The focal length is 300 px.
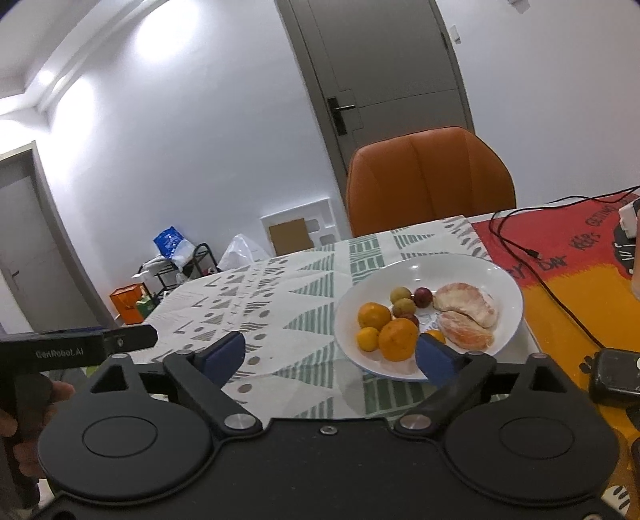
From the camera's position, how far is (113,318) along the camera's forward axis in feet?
7.690

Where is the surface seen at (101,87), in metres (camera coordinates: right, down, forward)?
(-1.778, -1.379, 1.499)

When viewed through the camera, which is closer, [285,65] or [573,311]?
[573,311]

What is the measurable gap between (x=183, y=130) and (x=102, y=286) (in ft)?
5.717

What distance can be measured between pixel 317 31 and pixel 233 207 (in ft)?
4.105

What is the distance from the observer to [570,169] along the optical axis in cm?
72.1

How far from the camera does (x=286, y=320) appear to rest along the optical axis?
0.415 meters

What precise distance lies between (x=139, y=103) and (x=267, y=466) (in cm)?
235.0

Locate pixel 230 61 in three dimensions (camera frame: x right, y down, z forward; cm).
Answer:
(-60.5, -124.2, 144.7)

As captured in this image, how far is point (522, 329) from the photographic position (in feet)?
0.817

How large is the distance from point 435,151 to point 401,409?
28.90 inches

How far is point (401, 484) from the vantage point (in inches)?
1.54

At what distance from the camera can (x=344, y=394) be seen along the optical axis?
0.274m

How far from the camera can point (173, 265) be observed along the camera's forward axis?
1981 millimetres

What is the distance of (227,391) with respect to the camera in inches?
12.64

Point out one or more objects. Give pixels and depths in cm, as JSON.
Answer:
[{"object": "white plate", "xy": [508, 319], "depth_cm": 25.2}, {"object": "tabletop", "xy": [279, 305], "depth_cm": 44.8}]

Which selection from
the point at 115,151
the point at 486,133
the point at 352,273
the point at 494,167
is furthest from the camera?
the point at 115,151

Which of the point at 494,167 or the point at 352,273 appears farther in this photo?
the point at 494,167
